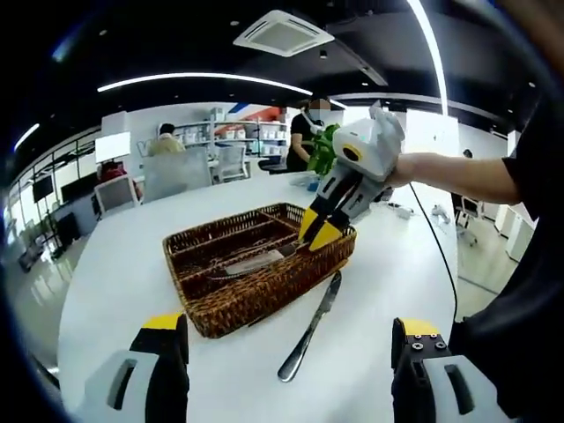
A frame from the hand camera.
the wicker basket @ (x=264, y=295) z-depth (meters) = 0.23
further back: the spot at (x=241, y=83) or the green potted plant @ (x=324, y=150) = spot at (x=241, y=83)
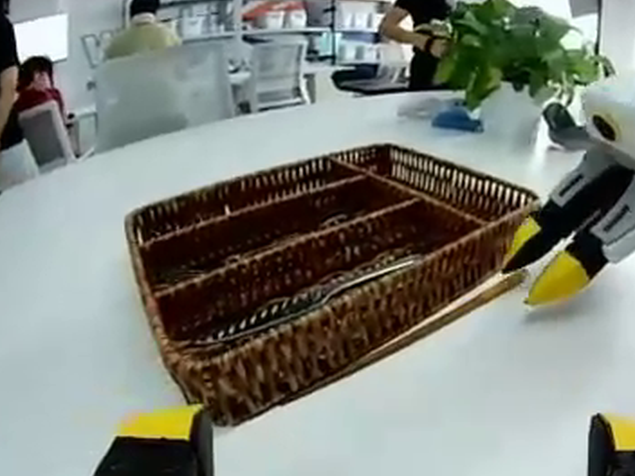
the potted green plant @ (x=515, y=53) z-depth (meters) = 0.57
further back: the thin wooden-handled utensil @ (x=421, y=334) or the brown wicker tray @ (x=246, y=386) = thin wooden-handled utensil
